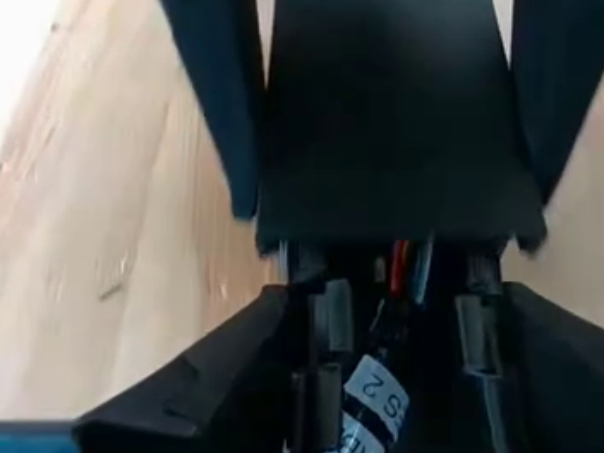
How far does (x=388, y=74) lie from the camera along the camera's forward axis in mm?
116

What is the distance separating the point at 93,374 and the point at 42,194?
54 mm

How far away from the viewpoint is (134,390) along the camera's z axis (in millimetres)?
67

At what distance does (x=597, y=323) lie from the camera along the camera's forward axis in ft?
0.434

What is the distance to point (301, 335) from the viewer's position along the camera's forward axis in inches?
3.93

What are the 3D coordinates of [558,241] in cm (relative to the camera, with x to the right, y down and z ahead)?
(6.9, 0.4, 14.3)

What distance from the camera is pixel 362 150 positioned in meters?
0.108

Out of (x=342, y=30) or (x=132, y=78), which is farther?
(x=132, y=78)

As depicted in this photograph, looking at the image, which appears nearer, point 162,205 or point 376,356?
point 376,356

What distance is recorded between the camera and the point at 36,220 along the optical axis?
153 mm

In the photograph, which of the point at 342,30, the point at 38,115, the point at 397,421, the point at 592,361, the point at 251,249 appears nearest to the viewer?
the point at 592,361

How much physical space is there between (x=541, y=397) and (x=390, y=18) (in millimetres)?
87

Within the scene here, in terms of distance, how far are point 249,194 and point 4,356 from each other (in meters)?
0.073

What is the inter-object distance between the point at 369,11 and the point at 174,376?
0.094 m

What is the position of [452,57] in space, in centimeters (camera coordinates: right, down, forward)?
(3.3, -3.7, 11.7)

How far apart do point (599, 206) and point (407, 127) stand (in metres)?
0.075

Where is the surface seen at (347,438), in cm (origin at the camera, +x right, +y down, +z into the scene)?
(0.8, 3.4, 9.0)

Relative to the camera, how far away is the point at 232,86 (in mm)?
100

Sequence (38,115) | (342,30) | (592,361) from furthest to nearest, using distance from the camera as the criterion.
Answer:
(38,115) → (342,30) → (592,361)

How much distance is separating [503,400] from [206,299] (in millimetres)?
77

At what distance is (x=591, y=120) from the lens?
0.163m

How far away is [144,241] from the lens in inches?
5.83

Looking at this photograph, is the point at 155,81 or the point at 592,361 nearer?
the point at 592,361
